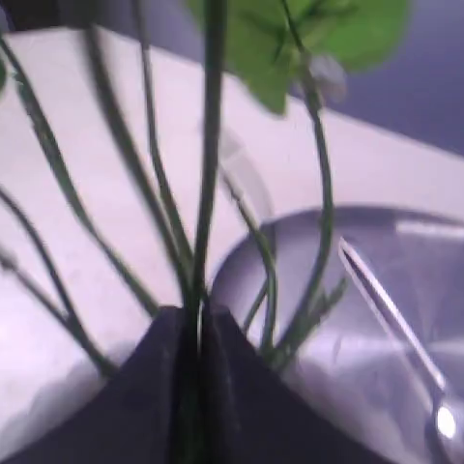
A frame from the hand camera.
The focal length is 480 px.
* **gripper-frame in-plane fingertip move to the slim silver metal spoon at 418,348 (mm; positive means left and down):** (-129, 97)
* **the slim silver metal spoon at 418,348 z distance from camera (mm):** 275
